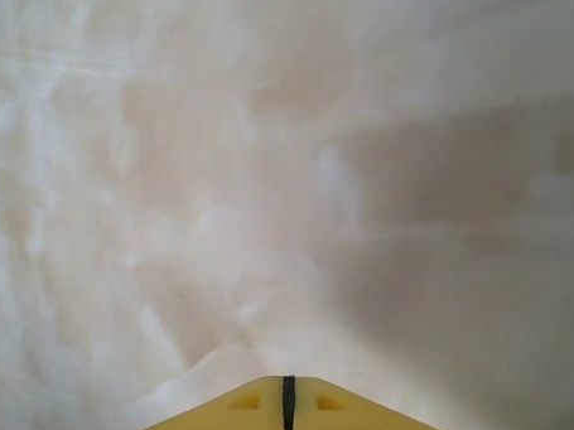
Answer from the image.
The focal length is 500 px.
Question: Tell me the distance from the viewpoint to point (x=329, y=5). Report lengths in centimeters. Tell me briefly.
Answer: The distance from the camera to point (x=329, y=5) is 10.1 cm.

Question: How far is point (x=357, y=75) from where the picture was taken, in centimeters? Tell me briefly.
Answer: Point (x=357, y=75) has a depth from the camera of 9.9 cm.

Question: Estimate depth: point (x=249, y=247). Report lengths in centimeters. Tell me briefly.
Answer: Looking through the camera, point (x=249, y=247) is about 12.6 cm away.

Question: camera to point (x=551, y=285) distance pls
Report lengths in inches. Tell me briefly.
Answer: Point (x=551, y=285) is at a depth of 3.1 in.

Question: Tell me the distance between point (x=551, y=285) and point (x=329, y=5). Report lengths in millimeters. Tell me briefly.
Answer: Point (x=329, y=5) lies at a distance from point (x=551, y=285) of about 67 mm.

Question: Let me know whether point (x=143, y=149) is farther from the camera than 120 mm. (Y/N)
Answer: Y.

